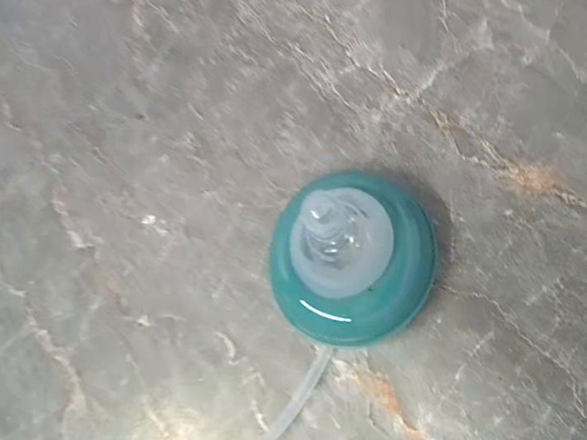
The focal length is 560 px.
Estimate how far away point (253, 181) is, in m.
0.26
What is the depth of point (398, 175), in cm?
24.0
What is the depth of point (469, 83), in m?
0.24
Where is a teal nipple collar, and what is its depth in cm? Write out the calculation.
Pixel: (352, 240)
Edges: (270, 259), (436, 259)
Size in the image = 436 - 270 = 166 px
Physical size ~ 6.4 cm
Distance from the camera = focal length * physical size / size in the image = 560 * 6.4 / 166 = 21.6 cm
